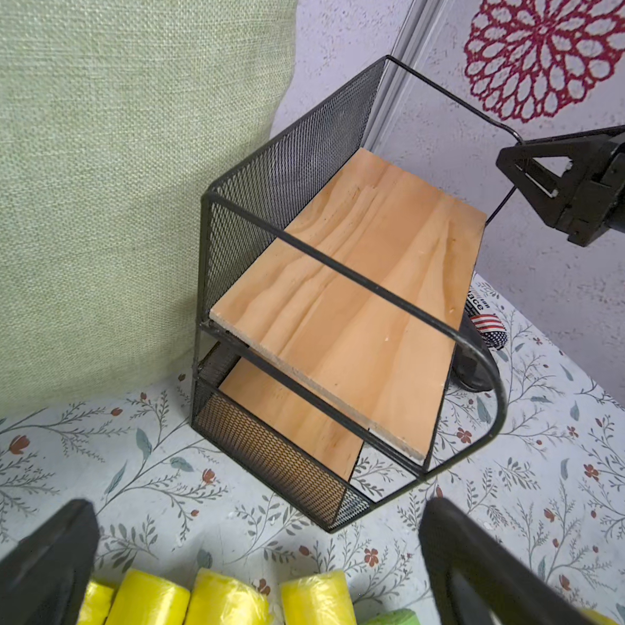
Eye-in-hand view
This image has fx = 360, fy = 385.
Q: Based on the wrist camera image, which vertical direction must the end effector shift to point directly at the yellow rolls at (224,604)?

down

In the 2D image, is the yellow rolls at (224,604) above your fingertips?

no

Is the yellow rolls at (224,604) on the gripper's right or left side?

left

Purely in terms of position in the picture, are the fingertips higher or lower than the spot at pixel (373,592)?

higher

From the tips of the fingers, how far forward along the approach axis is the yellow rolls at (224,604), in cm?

around 7.1 cm

